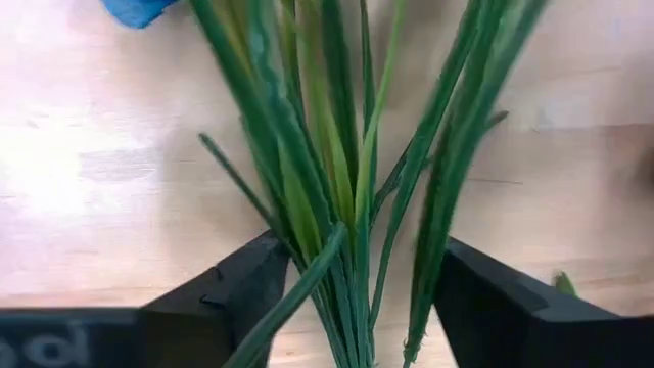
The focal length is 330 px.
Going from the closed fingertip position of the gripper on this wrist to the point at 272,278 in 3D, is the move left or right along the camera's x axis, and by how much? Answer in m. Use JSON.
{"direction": "left", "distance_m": 0.024}

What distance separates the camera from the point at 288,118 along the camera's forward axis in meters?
0.085

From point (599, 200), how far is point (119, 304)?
14.9 centimetres

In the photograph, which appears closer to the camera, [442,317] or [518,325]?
[518,325]

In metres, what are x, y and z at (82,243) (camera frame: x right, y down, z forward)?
(-0.070, 0.016, 0.093)

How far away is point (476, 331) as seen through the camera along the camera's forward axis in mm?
77

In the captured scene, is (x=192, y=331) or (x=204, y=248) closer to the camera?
(x=192, y=331)

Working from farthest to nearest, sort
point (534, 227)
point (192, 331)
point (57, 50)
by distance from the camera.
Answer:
point (534, 227) → point (57, 50) → point (192, 331)

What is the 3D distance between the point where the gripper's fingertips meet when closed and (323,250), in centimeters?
2.0

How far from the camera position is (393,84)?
0.086 meters

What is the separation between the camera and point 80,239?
0.092 meters

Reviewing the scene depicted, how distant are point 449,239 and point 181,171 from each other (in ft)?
0.254

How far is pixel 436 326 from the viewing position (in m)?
0.111

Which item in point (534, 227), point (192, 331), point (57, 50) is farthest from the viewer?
point (534, 227)

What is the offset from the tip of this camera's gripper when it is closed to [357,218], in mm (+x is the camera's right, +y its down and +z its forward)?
(-2, -10, -17)

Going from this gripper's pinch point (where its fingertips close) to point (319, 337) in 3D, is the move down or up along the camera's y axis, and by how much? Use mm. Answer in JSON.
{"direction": "down", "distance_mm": 31}

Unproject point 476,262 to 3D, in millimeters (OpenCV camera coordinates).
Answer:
(36, 18, 80)

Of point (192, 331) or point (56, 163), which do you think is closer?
point (192, 331)

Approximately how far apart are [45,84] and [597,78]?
142mm

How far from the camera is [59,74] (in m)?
0.080

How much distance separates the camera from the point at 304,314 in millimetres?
105

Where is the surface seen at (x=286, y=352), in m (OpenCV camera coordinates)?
(-0.014, 0.055, 0.109)

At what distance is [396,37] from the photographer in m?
0.083

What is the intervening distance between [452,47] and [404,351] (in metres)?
0.096

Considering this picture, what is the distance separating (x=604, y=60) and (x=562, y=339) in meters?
0.075

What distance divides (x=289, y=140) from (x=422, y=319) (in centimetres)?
6.9

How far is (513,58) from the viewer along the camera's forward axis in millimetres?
85
